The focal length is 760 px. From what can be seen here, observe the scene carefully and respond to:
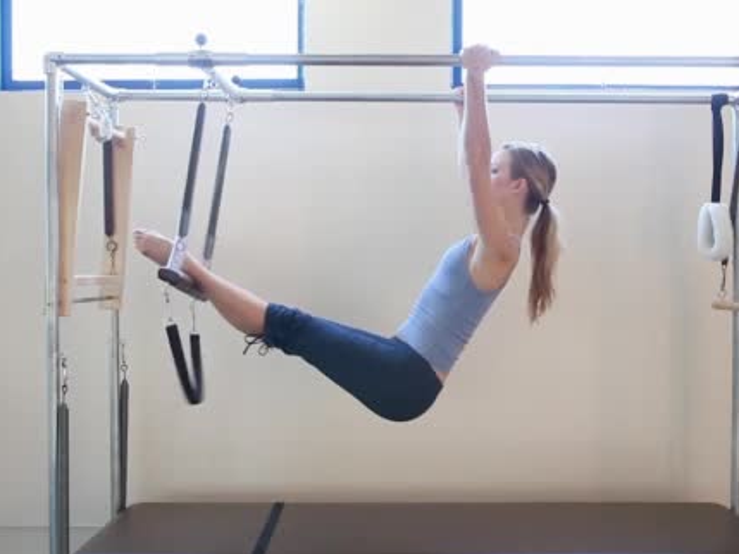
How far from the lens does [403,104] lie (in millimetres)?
2717

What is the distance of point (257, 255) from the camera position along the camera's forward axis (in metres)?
2.75

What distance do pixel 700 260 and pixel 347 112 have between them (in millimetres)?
1376

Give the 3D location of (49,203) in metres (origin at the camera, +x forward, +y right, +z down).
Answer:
(2.00, -0.82, -0.19)

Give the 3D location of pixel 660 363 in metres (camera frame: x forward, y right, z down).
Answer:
(2.68, 1.05, 0.31)

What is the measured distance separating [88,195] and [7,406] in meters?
0.81

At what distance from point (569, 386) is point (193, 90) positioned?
68.2 inches

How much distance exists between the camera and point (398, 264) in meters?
2.72

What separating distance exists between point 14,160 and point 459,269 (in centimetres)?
170

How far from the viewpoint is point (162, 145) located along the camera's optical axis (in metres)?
2.76

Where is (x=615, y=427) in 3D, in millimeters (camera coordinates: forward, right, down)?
(2688, 888, 543)

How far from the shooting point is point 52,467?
2.02 meters

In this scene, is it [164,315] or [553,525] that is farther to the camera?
[164,315]

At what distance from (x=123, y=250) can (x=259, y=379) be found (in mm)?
761

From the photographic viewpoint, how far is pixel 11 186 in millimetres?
2790

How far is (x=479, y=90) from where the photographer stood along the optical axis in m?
1.92

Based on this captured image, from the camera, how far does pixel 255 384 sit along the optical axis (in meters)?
2.76

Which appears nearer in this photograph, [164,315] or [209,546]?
[209,546]

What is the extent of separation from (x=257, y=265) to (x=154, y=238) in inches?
28.2

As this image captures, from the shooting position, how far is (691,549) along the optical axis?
6.73ft

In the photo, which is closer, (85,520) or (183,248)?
(183,248)
